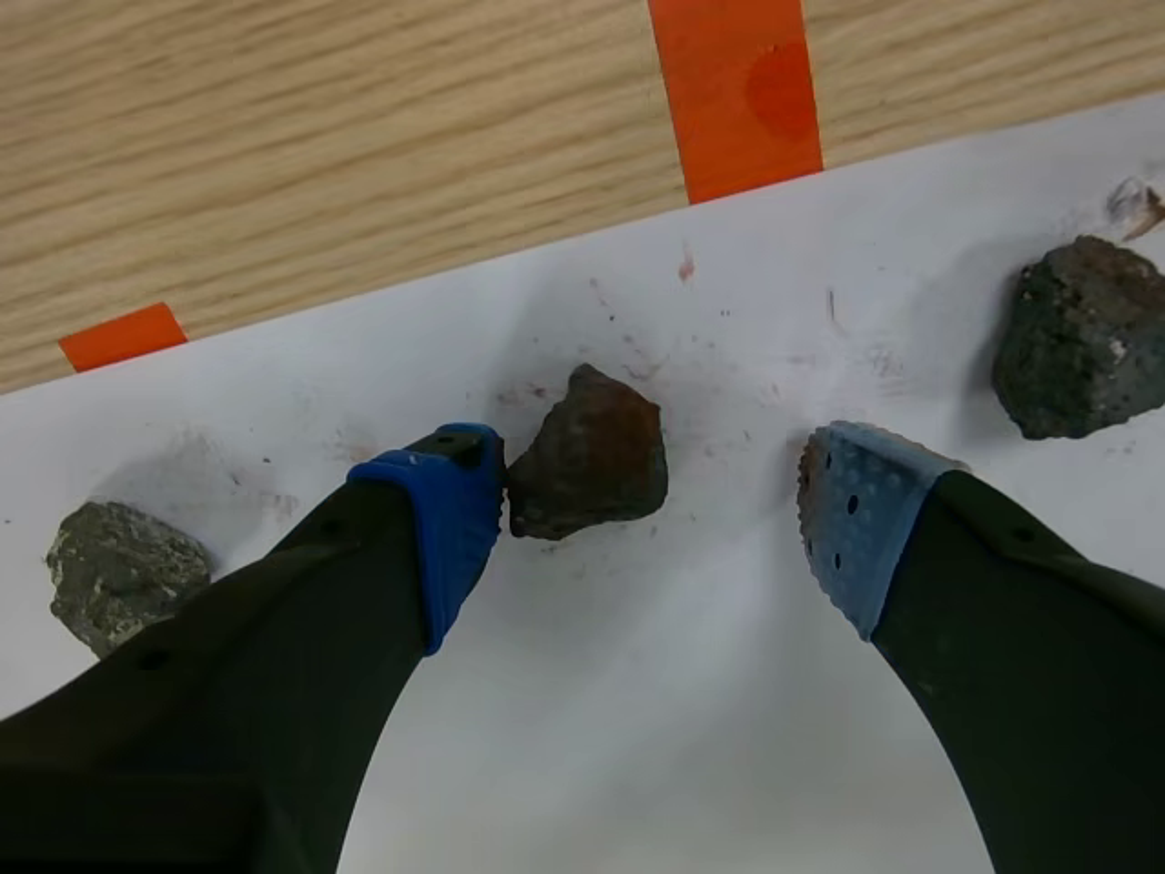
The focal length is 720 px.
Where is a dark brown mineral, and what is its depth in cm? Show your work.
Position in the image: (592, 468)
Edges: (537, 437), (650, 513)
Size in pixels = √((650 − 537)² + (513 − 437)²) = 136 px
Real size ≈ 2.2 cm
Depth = focal length × real size ÷ size in pixels = 720 × 2.2 ÷ 136 = 11.6 cm
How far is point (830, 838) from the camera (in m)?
0.155
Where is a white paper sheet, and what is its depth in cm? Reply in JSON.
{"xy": [648, 696], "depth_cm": 14.0}
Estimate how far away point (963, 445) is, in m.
0.120
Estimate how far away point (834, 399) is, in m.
0.118
